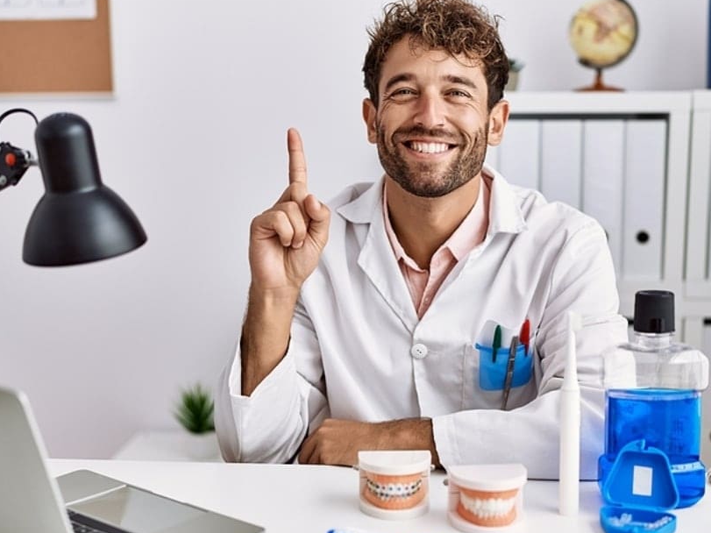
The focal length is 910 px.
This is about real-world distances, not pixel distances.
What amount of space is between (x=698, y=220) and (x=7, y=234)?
1.75 metres

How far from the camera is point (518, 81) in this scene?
7.10 ft

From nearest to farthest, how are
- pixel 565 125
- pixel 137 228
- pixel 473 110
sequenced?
1. pixel 137 228
2. pixel 473 110
3. pixel 565 125

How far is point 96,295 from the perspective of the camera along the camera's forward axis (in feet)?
8.03

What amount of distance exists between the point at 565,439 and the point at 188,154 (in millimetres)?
1594

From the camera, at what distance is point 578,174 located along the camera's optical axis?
2004 mm

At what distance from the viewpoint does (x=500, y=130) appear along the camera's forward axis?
1719mm

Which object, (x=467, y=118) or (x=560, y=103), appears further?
(x=560, y=103)

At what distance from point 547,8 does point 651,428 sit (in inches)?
56.6

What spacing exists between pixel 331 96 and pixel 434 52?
0.79 meters

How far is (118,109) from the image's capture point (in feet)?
7.73

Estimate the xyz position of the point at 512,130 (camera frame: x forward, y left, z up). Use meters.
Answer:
(2.01, -0.35, 0.30)

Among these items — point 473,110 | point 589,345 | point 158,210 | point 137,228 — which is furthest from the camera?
point 158,210

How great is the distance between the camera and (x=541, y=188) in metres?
2.02

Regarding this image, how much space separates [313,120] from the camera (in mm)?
2319

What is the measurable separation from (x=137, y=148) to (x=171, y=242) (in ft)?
0.85

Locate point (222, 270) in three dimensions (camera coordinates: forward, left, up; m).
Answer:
(2.40, 0.35, -0.01)

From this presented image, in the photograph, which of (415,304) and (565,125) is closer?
(415,304)

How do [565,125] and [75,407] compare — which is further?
[75,407]

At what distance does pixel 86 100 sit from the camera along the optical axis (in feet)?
7.74

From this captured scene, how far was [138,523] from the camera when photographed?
970mm

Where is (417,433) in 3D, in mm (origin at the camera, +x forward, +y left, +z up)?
(1268, -87, -234)

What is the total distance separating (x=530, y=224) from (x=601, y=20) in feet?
2.44
